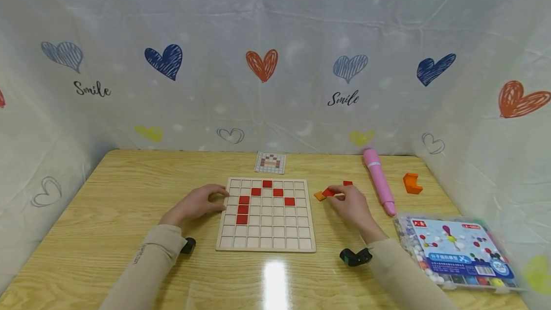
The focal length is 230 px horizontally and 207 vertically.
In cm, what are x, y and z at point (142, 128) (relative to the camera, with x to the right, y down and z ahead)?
(-37.7, -8.3, 64.9)

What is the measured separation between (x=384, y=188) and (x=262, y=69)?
0.462m

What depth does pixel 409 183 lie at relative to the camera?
0.659 metres

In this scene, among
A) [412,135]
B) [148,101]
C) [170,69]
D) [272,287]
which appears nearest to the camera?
[272,287]

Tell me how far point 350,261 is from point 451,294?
218mm

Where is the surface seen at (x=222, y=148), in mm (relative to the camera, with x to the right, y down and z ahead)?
(-166, -21, 725)

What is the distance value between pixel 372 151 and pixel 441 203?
229 mm

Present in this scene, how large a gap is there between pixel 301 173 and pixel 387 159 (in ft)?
1.000

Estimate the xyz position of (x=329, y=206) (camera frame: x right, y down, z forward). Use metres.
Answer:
(0.139, 0.148, 0.606)

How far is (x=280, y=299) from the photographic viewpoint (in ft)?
1.462

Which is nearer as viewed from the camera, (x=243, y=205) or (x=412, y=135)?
(x=243, y=205)

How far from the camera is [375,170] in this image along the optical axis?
670 millimetres

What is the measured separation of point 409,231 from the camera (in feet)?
1.750

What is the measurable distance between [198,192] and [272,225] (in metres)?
0.193

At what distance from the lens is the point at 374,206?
0.619 m

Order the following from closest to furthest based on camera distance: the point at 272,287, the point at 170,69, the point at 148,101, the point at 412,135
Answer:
the point at 272,287, the point at 170,69, the point at 148,101, the point at 412,135

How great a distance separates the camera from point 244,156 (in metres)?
0.721

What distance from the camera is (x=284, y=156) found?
73.4 centimetres

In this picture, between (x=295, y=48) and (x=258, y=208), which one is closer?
(x=295, y=48)

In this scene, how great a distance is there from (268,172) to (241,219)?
0.588ft

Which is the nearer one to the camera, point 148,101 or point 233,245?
point 233,245

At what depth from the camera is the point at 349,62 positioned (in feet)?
1.711

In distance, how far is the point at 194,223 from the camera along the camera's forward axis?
0.552 meters
